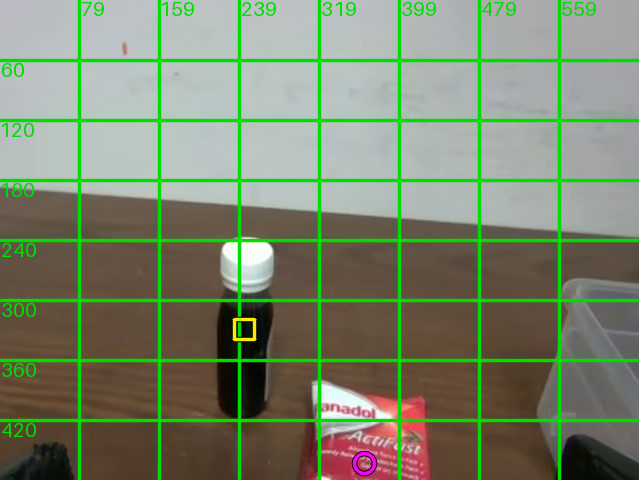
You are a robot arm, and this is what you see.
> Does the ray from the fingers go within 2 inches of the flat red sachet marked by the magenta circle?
no
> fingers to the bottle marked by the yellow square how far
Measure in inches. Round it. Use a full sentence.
From the end effector fingertips to the bottle marked by the yellow square it is 8 inches.
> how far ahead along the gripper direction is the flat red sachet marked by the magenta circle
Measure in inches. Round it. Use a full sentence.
The flat red sachet marked by the magenta circle lies ahead of the gripper tips, along the gripper axis, by 5 inches.
